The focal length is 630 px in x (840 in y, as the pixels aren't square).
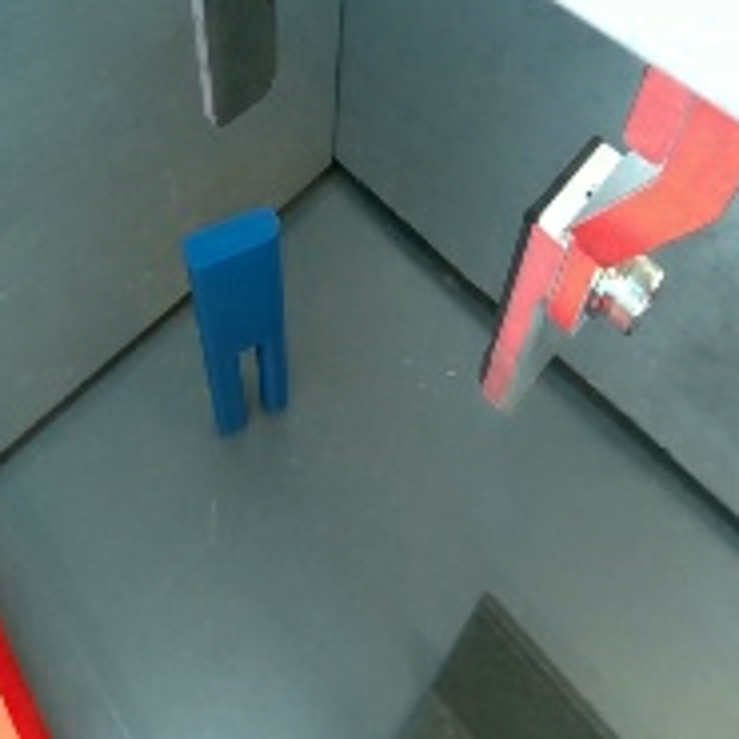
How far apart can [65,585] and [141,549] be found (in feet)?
0.118

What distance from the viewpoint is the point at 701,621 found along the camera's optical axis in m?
0.299

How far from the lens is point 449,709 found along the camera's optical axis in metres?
0.267

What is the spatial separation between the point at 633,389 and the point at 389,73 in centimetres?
20.0

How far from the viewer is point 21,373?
30.5 cm

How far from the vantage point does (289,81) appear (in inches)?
15.14

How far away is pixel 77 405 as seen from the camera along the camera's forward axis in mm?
326

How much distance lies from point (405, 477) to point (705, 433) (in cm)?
14.6

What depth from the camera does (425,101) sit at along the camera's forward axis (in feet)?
1.248

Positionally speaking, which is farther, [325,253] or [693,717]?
[325,253]

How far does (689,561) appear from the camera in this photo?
0.311 meters

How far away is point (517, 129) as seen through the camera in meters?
0.354

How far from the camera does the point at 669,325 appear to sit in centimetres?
32.3

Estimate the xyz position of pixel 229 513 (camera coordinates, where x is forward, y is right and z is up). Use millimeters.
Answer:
(306, -69, -53)

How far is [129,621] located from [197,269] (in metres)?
0.128

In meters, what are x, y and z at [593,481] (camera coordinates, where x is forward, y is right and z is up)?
(0.327, 0.113, -0.042)

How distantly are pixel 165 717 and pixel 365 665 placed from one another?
0.286ft

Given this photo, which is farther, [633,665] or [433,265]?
[433,265]

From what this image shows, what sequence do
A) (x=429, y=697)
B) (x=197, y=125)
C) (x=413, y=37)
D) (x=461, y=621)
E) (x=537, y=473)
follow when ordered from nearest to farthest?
(x=429, y=697), (x=461, y=621), (x=537, y=473), (x=197, y=125), (x=413, y=37)

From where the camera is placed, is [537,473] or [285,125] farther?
[285,125]

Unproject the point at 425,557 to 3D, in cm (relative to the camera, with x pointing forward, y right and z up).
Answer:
(30.3, 2.6, -6.7)

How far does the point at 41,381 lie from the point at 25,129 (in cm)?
9.6

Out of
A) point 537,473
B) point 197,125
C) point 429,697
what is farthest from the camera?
point 197,125
